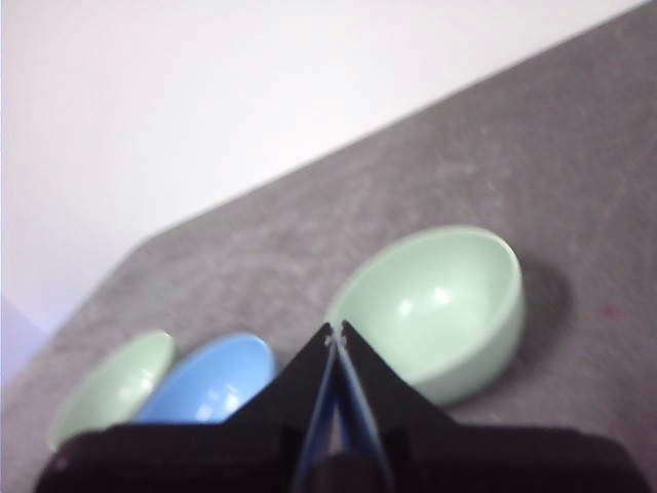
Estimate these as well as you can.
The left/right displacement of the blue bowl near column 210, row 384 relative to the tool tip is 10.9 centimeters left.
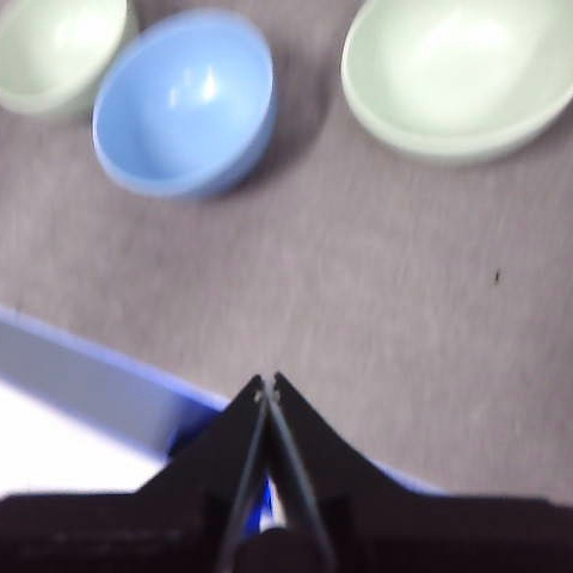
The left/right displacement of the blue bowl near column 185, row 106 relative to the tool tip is 6.5 centimeters left.
